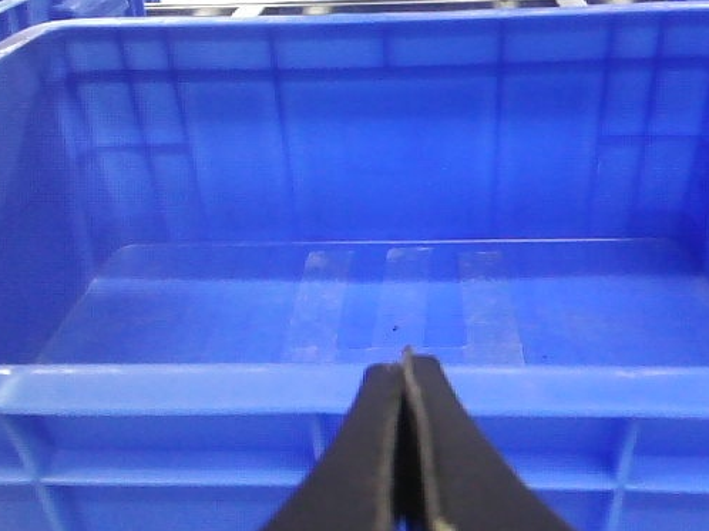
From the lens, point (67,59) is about 42.3 centimeters away.
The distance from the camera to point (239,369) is 16.2 centimeters.
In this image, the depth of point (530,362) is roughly 37.2 centimeters.
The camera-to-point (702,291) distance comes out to 40.7 centimeters.
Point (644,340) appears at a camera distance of 38.0 centimeters.
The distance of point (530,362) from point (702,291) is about 12.4 centimeters.
